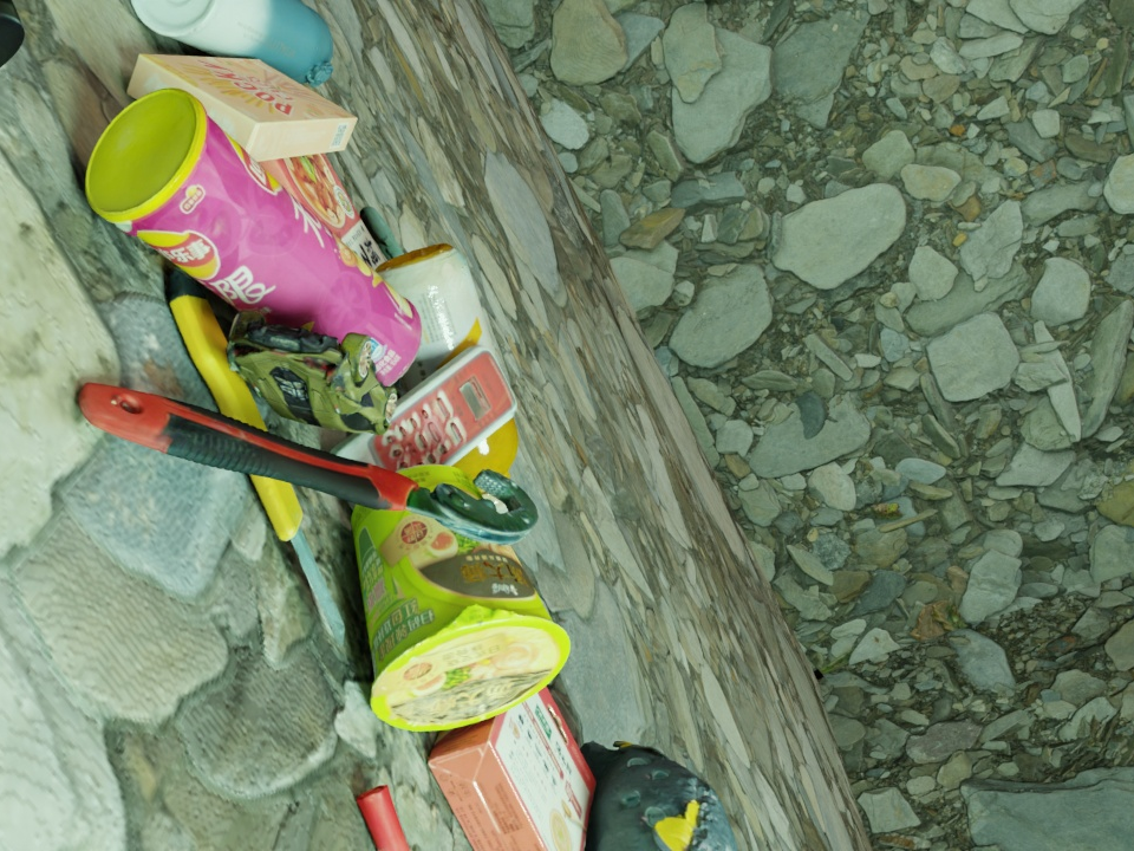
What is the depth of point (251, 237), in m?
0.552
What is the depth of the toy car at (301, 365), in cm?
58.8
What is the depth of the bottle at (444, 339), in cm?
74.8
